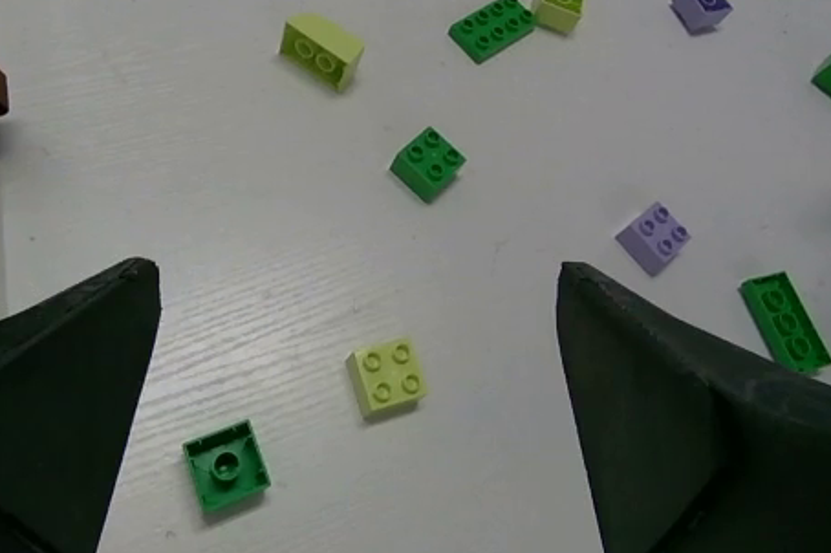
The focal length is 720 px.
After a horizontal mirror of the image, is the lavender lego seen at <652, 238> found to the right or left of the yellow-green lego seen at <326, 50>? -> left
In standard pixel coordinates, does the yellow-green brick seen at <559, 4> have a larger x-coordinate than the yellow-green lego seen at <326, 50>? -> yes
